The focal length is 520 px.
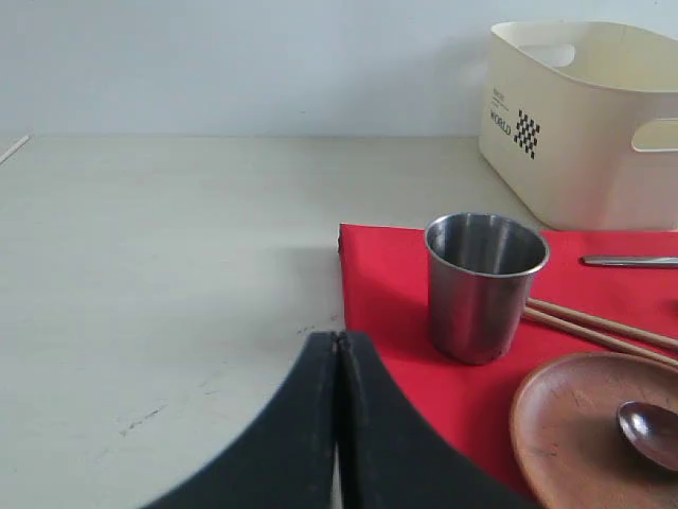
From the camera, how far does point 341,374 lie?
0.10m

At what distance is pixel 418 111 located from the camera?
2.147 ft

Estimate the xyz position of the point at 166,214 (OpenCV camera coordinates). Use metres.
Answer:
(-0.165, -0.016, 0.506)

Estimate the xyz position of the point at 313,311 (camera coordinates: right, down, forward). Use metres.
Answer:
(-0.018, 0.060, 0.391)

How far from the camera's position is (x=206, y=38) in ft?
1.96

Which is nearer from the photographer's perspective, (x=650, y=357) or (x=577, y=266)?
(x=650, y=357)

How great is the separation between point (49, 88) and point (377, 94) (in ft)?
1.28

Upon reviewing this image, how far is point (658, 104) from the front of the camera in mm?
389

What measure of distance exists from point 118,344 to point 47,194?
25.5cm

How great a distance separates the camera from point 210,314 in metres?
0.39

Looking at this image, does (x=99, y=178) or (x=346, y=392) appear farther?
(x=99, y=178)

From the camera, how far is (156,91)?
629 mm

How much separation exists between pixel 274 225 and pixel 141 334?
16.4cm

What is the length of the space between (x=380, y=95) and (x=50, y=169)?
0.39 m

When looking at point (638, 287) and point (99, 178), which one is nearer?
point (638, 287)

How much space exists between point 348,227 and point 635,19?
434 mm

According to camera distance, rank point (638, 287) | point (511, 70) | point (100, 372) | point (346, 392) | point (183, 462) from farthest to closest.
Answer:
1. point (511, 70)
2. point (638, 287)
3. point (100, 372)
4. point (183, 462)
5. point (346, 392)

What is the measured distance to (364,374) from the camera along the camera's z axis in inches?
3.72

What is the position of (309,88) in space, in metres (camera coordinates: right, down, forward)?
(-0.033, -0.172, 0.633)

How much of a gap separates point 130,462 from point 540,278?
0.31 metres

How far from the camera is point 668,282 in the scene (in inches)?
16.26

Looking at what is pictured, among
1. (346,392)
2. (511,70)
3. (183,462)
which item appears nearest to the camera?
(346,392)

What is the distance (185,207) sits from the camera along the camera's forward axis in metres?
0.52
